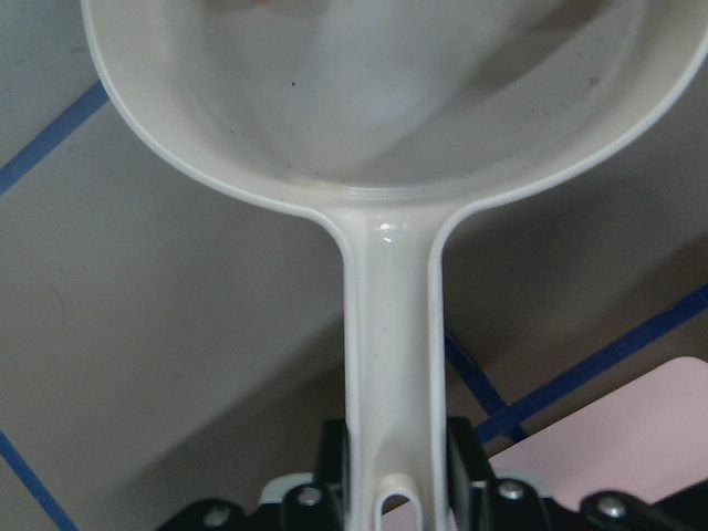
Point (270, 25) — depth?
201 mm

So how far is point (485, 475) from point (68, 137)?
243 mm

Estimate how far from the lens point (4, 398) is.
281 mm

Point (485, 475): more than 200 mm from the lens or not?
no

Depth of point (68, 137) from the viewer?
252 mm

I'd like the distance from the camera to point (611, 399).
230 mm

